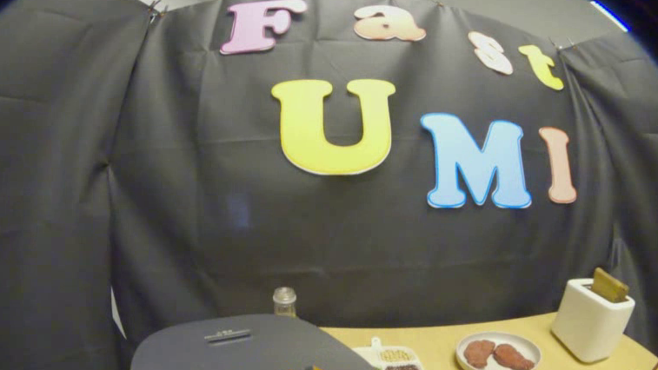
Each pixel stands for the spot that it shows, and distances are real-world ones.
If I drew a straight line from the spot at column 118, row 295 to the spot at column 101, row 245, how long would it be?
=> 21.7 centimetres
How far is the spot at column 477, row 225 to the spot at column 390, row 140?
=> 37.9 centimetres
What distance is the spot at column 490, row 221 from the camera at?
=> 73.8 centimetres
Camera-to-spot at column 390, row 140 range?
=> 77.0 centimetres
